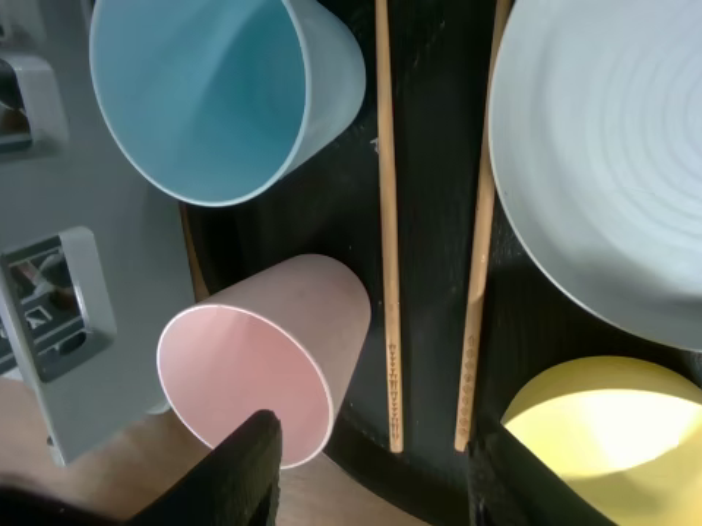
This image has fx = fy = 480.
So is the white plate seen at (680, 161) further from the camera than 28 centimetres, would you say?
no

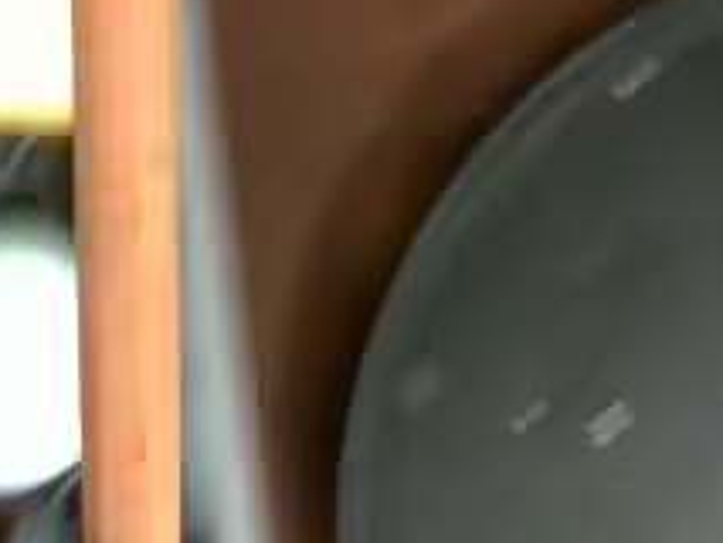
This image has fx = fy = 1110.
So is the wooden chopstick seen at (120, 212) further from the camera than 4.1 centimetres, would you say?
yes

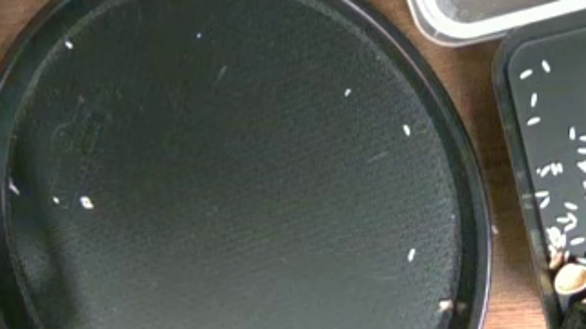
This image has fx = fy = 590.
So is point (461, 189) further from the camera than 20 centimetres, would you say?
yes

